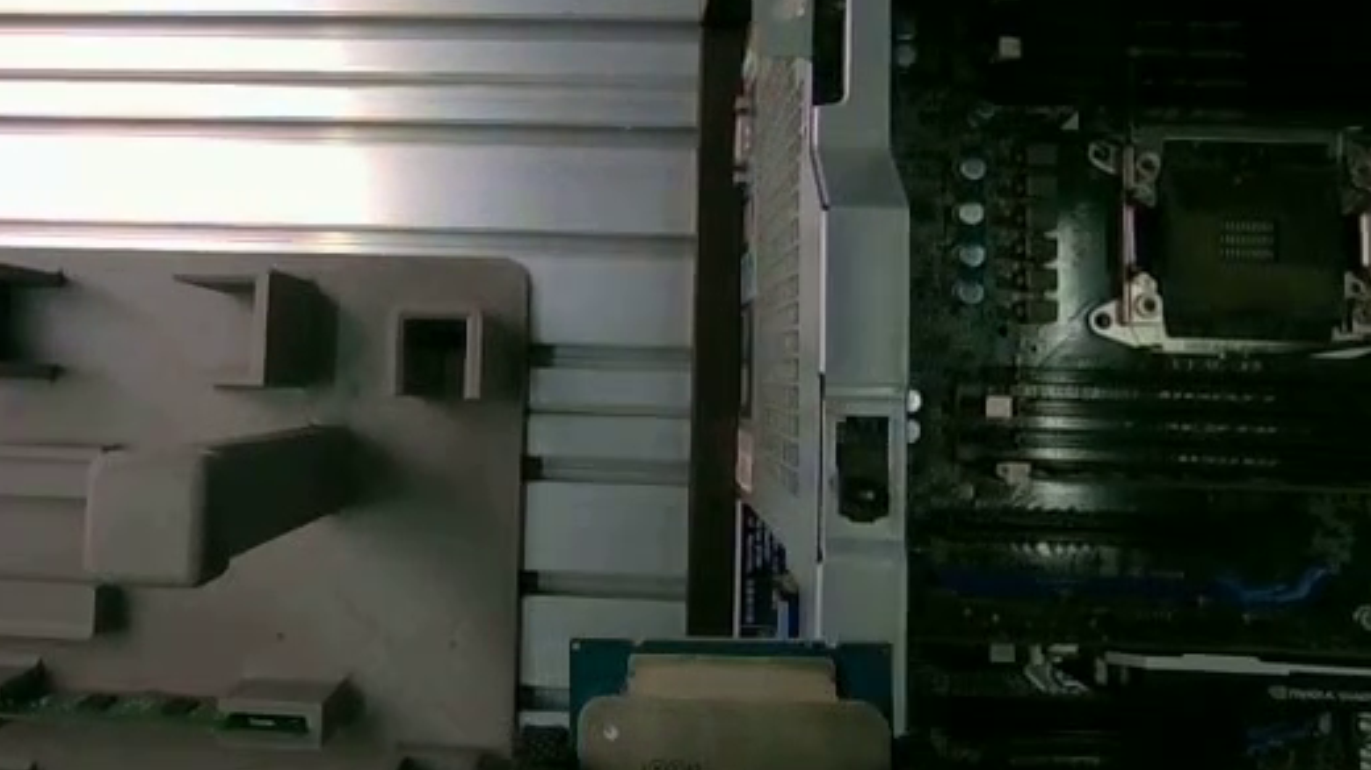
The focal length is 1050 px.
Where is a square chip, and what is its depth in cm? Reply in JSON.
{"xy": [1248, 259], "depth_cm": 33.8}
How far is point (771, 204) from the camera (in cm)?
27.9
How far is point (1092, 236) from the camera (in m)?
0.340
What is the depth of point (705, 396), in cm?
34.7
